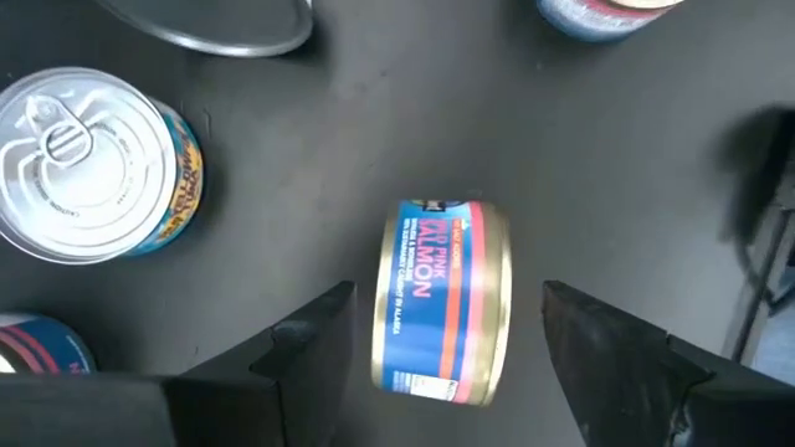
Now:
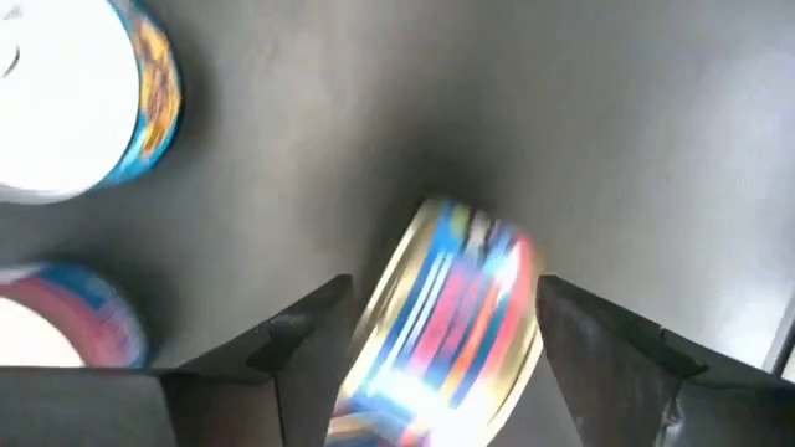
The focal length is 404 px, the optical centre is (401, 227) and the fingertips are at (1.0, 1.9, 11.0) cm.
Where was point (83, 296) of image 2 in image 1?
[55, 349]
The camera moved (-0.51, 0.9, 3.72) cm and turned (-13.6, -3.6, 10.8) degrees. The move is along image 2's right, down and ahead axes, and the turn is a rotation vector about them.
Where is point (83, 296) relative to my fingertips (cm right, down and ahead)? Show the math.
In image 1: (55, 349)
Lens distortion: small
Without the rotation = (55, 349) rotated by (13.6, 3.6, -10.8) degrees = (131, 300)
Parallax in x = 131 - 83 = 48 px
Pixels from centre = 131 - 401 = -270 px
Depth = (focal length · move right - pixels from centre · move ahead) / parallax = (404 · (-0.51) - (-270) · 3.72) / 48 = (-206.04 - (-1004.4)) / 48 = 798.36 / 48 = 16.6 cm
Right of the camera ≈ -13.3 cm
Down from the camera ≈ 2.9 cm
Offset = (right, down, depth) - fingertips = (-13.3, 2.9, 16.6) - (1.0, 1.9, 11.0) = (-14.3, 1.0, 5.6) cm
If I closed now, would that point be between the fingertips? no
